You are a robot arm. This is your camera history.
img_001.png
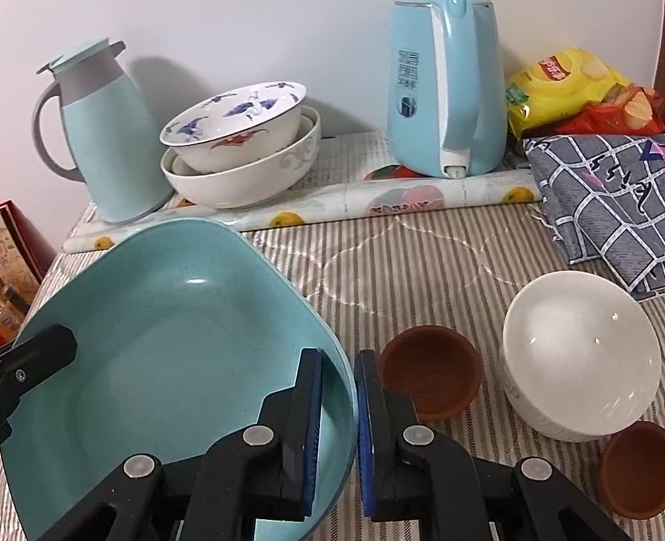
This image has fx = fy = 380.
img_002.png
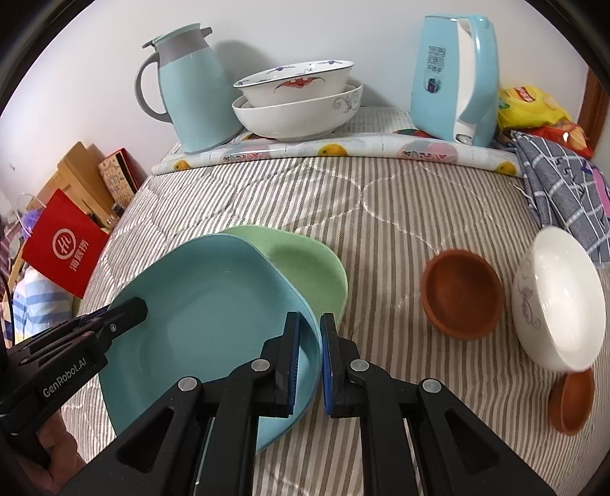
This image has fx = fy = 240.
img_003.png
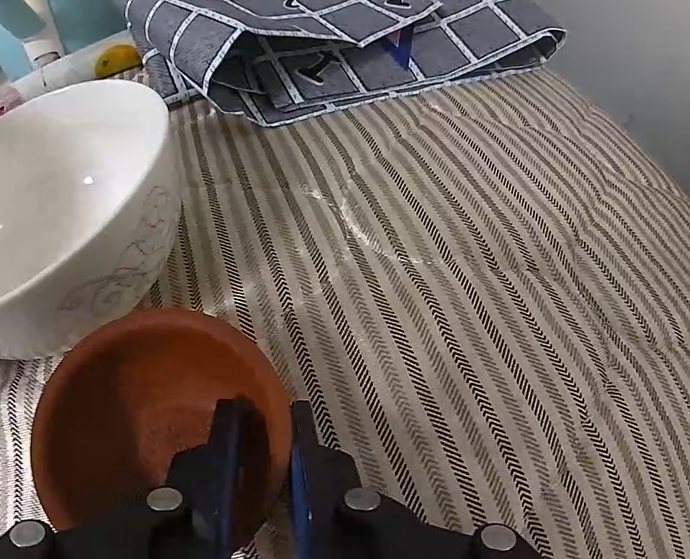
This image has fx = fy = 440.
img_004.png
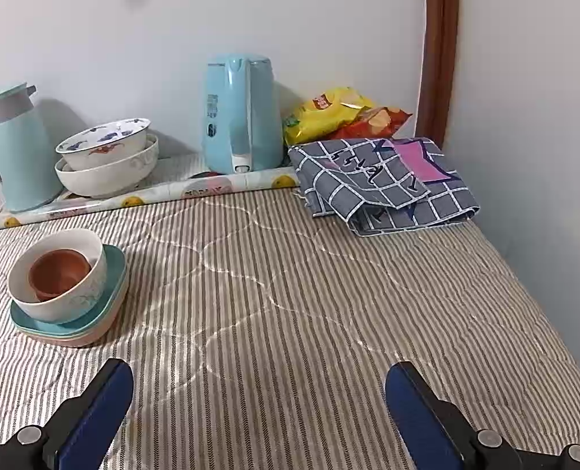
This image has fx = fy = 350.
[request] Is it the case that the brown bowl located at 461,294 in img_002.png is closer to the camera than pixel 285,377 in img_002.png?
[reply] no
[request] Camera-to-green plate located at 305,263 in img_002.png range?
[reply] approximately 0.179 m
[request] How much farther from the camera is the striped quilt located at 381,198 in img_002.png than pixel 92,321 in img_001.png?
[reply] 0.084 m
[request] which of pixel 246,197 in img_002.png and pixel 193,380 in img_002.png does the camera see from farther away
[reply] pixel 246,197 in img_002.png
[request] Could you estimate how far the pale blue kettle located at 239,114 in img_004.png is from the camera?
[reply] approximately 0.484 m
